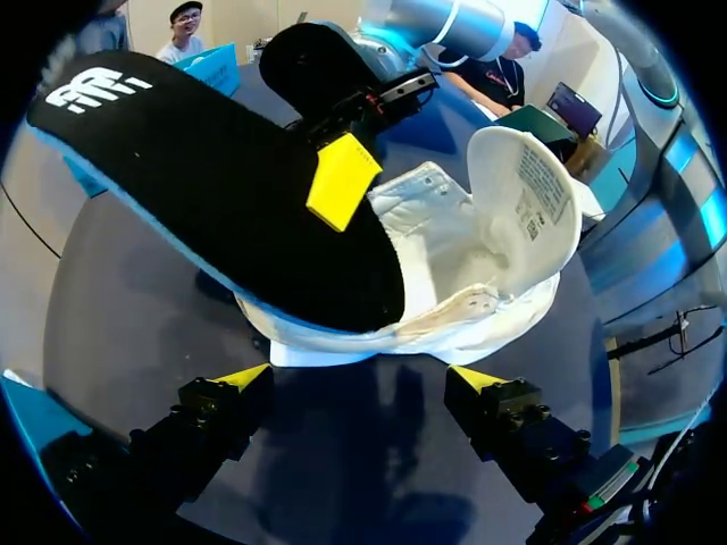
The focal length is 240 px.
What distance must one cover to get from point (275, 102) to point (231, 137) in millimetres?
449

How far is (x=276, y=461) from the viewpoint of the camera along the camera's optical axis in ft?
0.469

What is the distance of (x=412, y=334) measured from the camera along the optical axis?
11.2cm

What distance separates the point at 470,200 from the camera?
13.7cm

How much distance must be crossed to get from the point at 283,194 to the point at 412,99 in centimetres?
11.2

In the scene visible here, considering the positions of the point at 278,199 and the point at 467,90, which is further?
the point at 467,90

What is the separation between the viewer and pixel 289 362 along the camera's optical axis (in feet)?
0.584

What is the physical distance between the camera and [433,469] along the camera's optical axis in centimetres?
15.1

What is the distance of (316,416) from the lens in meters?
0.165

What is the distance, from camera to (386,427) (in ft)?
0.547

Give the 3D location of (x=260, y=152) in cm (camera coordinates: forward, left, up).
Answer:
(7.3, 3.6, 4.5)

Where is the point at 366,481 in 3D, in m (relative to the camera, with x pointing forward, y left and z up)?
(0.143, -0.004, -0.167)

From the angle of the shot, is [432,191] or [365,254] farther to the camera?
[432,191]

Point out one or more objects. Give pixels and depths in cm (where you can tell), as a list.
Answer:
- tongue (524, 192): 9.1 cm
- shoe (478, 262)

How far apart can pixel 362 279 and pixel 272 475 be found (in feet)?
0.586

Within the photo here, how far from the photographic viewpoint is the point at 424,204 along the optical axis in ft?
0.473

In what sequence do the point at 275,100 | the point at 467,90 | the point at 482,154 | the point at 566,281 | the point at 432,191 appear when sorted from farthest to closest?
the point at 467,90 → the point at 275,100 → the point at 566,281 → the point at 432,191 → the point at 482,154

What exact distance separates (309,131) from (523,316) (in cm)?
21.4
